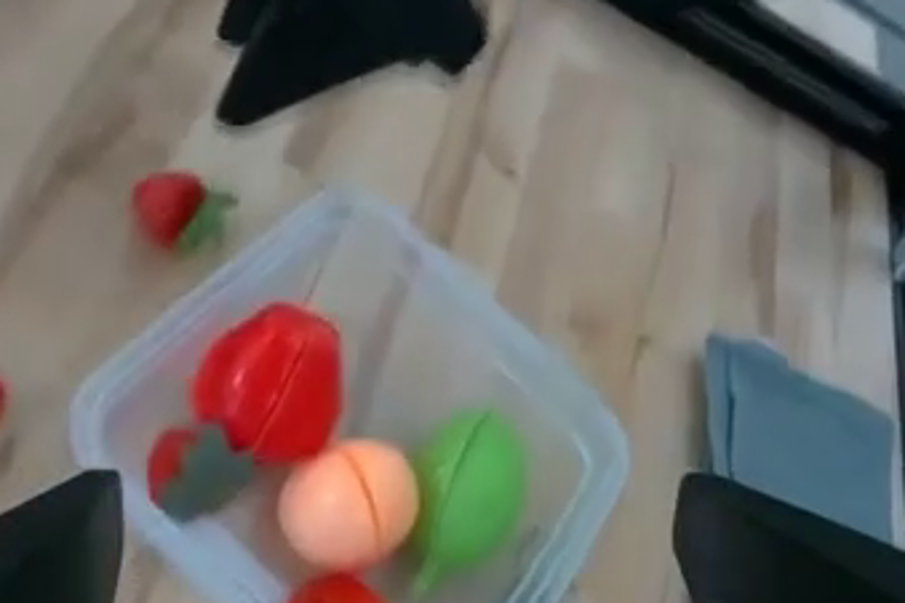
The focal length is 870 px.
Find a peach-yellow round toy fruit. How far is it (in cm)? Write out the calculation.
Pixel: (351, 492)
Edge pixels: (289, 543), (410, 469)
Size in the image = √((410 - 289)² + (543 - 469)²) = 142 px
Real size ≈ 5.2 cm
Distance from the camera = focal length · real size / size in the image = 870 · 5.2 / 142 = 31.9 cm
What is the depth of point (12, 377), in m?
0.340
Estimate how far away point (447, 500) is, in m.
0.338
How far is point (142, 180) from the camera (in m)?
0.404
